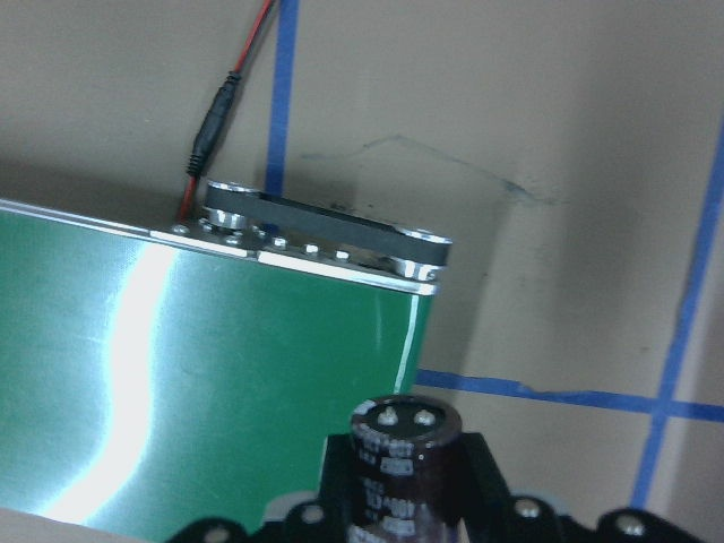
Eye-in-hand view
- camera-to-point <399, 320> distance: 22 centimeters
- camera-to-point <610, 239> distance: 27 centimeters
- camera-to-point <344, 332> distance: 22 centimeters
